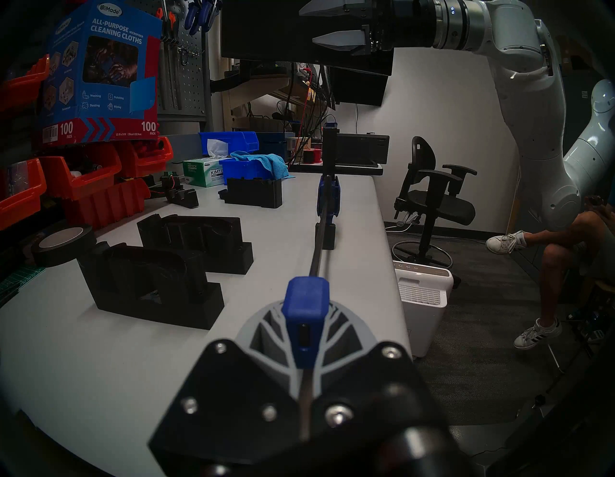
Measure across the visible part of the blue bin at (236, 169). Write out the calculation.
True span ≈ 12.6 cm
Edges: (223, 171), (264, 167)
Apparent span = sqrt((264 - 223)^2 + (171 - 167)^2) = 41 px
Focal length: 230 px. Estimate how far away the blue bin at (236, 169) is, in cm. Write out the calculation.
Depth = focal length * true span / apparent span = 230 * 12.6 / 41 = 70.7 cm
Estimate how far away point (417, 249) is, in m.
2.04
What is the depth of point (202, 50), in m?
0.73
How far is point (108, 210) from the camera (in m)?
0.40
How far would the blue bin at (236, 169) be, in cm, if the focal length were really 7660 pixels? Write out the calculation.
Depth = focal length * true span / apparent span = 7660 * 12.6 / 41 = 2354.0 cm
